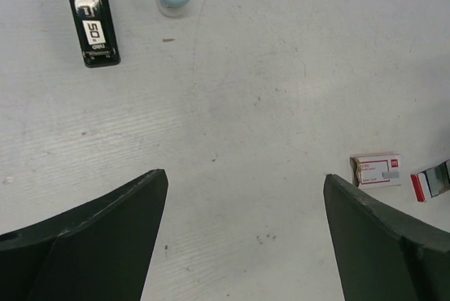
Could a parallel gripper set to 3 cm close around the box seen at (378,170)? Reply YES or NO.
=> NO
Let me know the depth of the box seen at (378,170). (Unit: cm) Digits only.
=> 38.4
